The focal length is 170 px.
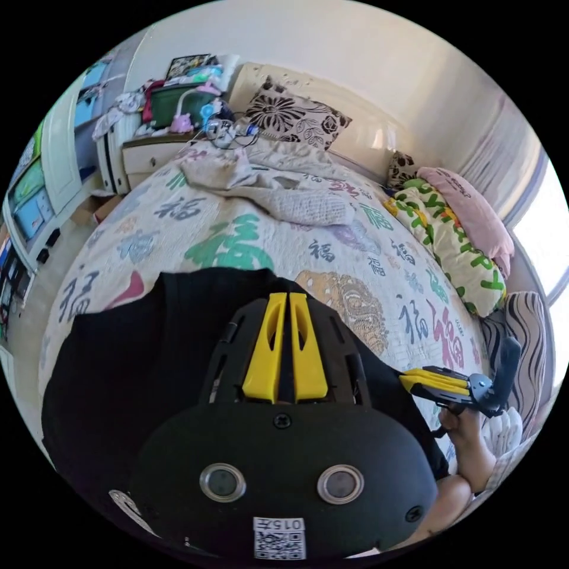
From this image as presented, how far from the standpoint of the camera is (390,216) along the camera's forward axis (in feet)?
2.42

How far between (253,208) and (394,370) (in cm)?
47.3

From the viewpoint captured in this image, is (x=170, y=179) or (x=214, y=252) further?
(x=170, y=179)

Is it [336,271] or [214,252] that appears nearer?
[214,252]

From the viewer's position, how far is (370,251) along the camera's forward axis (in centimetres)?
46.2

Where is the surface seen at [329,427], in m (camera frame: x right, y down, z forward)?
(0.014, 0.046, 0.043)

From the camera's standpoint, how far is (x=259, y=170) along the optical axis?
57.2 cm

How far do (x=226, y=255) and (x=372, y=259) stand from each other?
0.38 metres

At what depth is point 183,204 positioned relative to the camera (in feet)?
1.15

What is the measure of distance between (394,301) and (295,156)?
0.80m

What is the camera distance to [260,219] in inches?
14.74

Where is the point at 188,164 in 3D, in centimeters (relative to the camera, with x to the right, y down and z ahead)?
(-35.3, -45.0, 43.4)

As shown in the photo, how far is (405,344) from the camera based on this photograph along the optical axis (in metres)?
0.30

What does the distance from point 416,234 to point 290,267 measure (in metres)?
0.85

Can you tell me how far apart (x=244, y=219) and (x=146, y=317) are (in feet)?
0.90

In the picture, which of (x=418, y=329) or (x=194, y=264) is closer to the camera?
(x=194, y=264)

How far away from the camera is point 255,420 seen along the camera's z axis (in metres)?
0.05

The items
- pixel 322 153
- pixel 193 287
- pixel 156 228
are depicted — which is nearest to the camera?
pixel 193 287

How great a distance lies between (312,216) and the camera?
41.1 cm

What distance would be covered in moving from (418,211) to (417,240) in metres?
0.23

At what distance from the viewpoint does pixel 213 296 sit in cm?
23.2

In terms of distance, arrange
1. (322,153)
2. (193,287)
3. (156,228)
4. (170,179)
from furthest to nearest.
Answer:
(322,153) → (170,179) → (156,228) → (193,287)

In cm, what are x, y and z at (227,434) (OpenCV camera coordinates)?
(-2.0, 4.9, 4.1)
